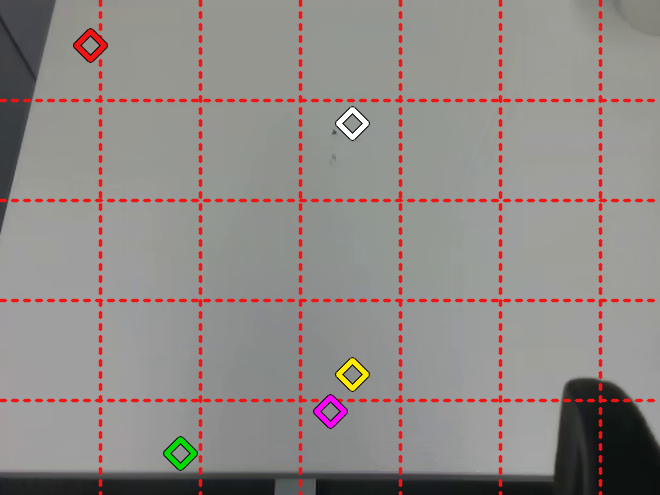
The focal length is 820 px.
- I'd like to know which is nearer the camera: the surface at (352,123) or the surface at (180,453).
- It's the surface at (180,453).
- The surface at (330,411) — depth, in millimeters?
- Somewhere near 492 millimetres.
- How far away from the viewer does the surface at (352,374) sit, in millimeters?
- 502 millimetres, roughly.
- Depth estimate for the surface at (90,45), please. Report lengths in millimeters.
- The surface at (90,45) sits about 632 millimetres away.
